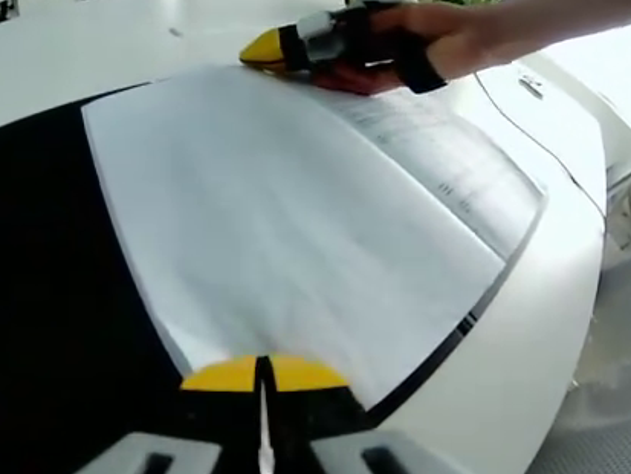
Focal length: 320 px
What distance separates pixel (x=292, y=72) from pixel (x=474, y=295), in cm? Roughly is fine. About 26cm
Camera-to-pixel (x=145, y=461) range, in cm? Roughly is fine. About 5cm
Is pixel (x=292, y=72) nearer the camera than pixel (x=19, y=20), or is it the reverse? Pixel (x=292, y=72)
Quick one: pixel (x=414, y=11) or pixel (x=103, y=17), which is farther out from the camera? Pixel (x=103, y=17)
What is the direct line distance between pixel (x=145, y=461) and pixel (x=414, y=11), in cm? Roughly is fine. About 32cm
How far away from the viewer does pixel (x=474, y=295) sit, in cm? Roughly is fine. About 17cm
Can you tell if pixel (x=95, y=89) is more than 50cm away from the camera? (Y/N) N
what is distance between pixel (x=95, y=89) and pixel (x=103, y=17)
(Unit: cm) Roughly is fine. About 38cm
